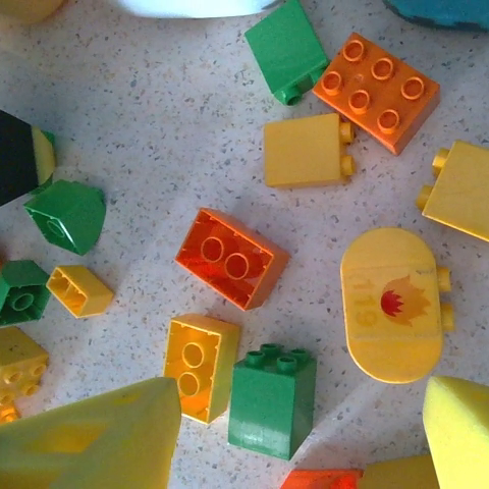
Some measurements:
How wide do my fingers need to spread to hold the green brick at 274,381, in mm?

Roughly 41 mm

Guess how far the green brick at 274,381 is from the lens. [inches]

Roughly 7.0 in

